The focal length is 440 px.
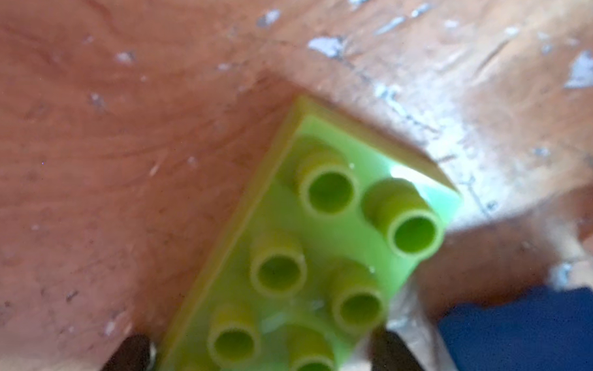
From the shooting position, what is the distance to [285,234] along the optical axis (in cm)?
7.7

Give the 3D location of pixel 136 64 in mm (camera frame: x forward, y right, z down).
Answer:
(69, -27, -19)

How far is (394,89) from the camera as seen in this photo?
78 mm

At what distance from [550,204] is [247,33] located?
0.222 feet

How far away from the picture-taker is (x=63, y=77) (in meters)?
0.069

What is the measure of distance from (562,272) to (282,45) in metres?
0.076

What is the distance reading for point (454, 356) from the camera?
9.4cm

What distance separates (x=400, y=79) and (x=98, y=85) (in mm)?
52

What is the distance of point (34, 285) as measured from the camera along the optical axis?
0.088 m

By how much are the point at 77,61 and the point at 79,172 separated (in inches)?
0.77

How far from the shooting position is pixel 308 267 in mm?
82

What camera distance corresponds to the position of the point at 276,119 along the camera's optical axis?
0.077 m

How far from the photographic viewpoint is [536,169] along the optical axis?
0.292 ft

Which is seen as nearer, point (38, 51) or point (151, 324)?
point (38, 51)

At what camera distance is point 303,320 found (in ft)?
0.285

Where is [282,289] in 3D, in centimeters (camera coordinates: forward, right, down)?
(7.9, -0.3, 1.6)

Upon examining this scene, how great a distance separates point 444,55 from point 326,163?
0.028 meters

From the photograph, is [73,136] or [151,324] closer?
[73,136]

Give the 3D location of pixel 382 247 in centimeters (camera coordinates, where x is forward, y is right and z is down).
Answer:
(8.2, 1.5, 0.9)

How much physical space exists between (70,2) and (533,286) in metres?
0.105
